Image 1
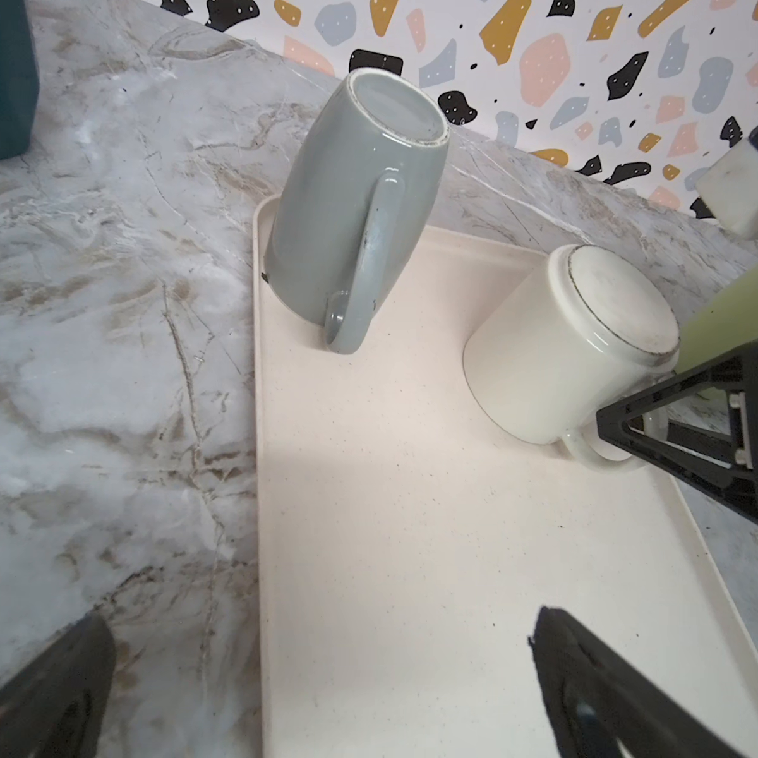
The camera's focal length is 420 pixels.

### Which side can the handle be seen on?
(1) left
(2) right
2

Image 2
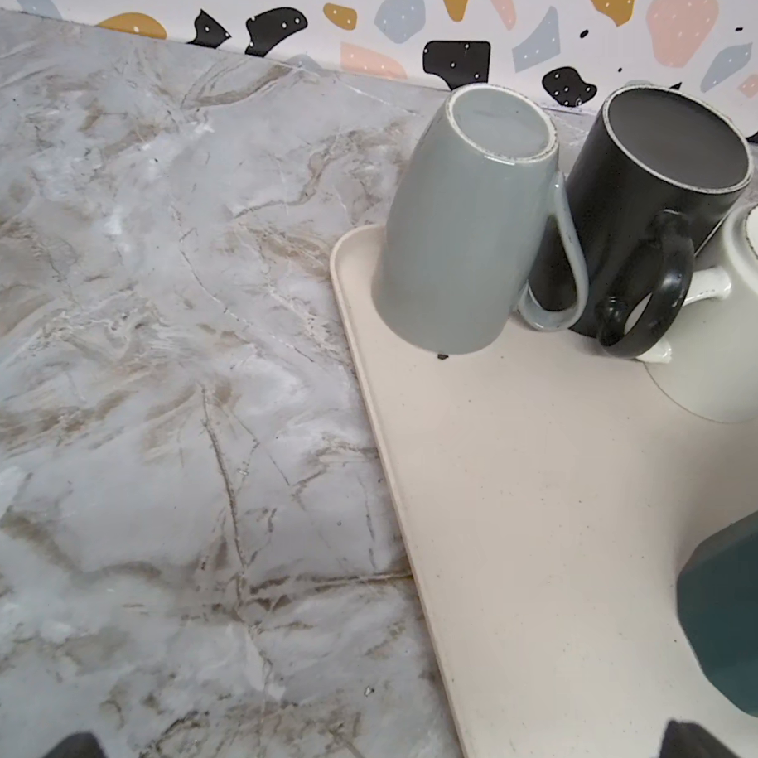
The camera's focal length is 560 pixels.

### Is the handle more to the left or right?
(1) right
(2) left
1

